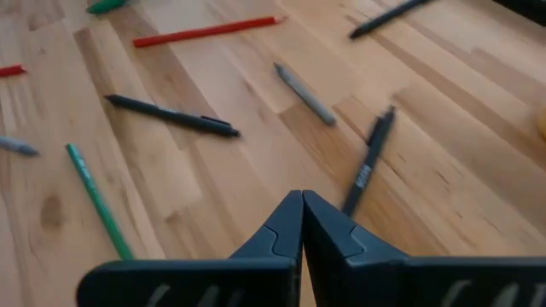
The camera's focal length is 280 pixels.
1. If the left and right halves of the photo were swapped, would the green pencil @ <97, 200> end up in the left half?
(a) yes (b) no
b
2. Suppose a calibration error shifted a marker from the green pencil @ <97, 200> to the grey crayon. In which direction is the shift, left or right?
(a) right (b) left
a
3. If you tore the picture into two strips with a vertical tear separating the red pencil @ <207, 31> from the grey crayon, which strip would the red pencil @ <207, 31> be on, the right or left strip?
(a) right (b) left
b
4. Trimming the picture strip by strip from its top, does the red pencil @ <207, 31> survive longer than the green pencil @ <97, 200>?
(a) yes (b) no
b
5. If paint floods the photo upward from the bottom, does the red pencil @ <207, 31> stay clear of it longer than the green pencil @ <97, 200>?
(a) no (b) yes
b
